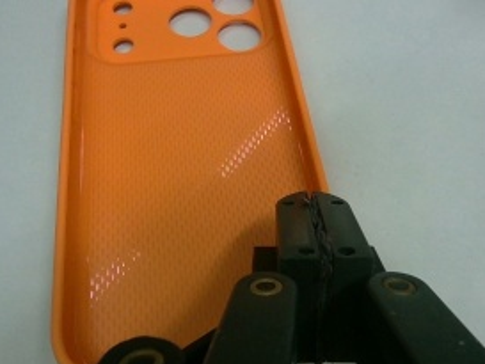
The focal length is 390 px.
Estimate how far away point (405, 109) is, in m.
0.138
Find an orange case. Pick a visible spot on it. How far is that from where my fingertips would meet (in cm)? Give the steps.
Where the fingertips would meet: at (306, 239), depth ~ 11.4 cm
Orange case: at (189, 139), depth ~ 12.6 cm
Ahead = object depth - fingertip depth = 12.6 - 11.4 = 1.2 cm
Right of the fingertips ~ -3.7 cm
Down from the fingertips ~ -3.2 cm
Straight-line distance = sqrt(ahead**2 + right**2 + down**2) = sqrt(1.2**2 + (-3.7)**2 + (-3.2)**2) = 5.0 cm
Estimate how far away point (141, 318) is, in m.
0.102
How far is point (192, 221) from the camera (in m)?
0.114
